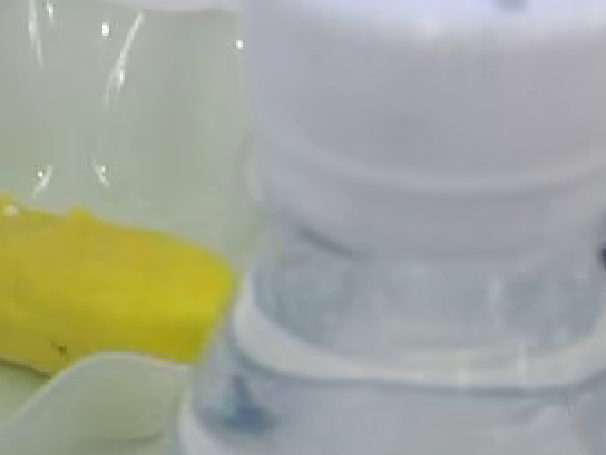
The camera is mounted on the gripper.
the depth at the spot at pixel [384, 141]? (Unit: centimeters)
about 7.4 cm

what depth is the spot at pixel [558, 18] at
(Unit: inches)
about 2.8 in

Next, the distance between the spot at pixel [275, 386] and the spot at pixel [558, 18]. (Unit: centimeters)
about 4.1 cm

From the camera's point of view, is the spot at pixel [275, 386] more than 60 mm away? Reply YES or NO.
YES

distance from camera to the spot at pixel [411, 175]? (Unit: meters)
about 0.075 m

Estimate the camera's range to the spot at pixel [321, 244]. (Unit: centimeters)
about 8.3 cm

